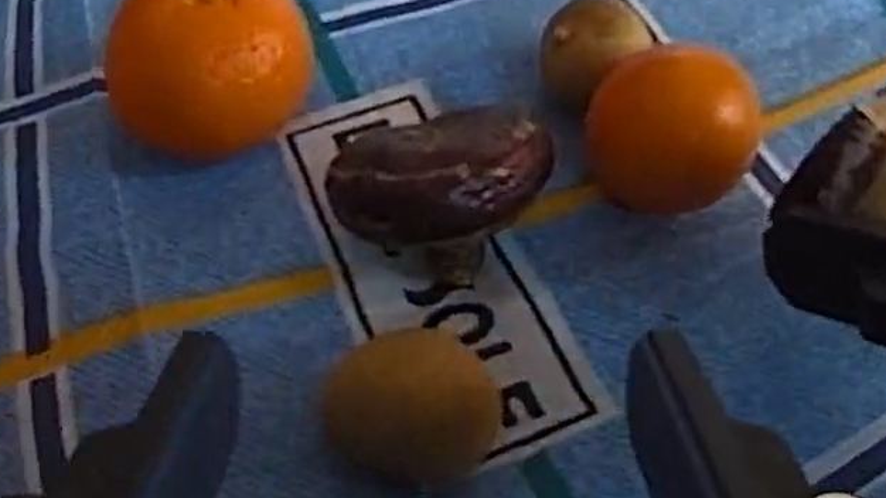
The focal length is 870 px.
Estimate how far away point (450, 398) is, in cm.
12.5
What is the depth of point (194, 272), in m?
0.162
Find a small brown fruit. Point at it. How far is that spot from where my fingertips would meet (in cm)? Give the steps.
Where the fingertips would meet: at (428, 357), depth ≈ 13.1 cm
Small brown fruit: at (409, 406), depth ≈ 12.4 cm
Forward = object depth − fingertip depth = 12.4 − 13.1 = -0.7 cm
Right of the fingertips ≈ -0.3 cm
Down from the fingertips ≈ 0.6 cm
Distance = √(forward² + right² + down²) = √((-0.7)² + (-0.3)² + 0.6²) = 1.0 cm
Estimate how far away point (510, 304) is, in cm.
15.9
